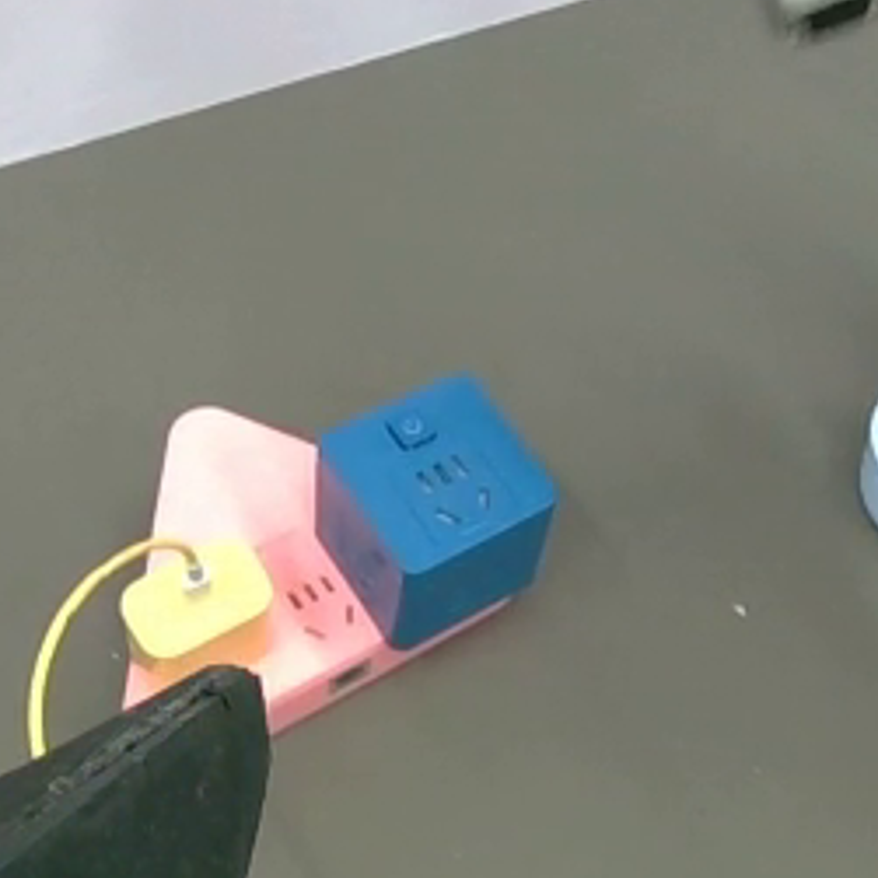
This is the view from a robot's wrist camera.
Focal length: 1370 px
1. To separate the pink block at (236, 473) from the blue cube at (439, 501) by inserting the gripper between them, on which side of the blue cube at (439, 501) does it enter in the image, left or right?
Left
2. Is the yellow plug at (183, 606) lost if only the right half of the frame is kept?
Yes
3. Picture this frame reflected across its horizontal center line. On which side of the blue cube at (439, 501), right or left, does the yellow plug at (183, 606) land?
Left
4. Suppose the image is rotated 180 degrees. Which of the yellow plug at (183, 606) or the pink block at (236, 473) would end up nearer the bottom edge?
The pink block
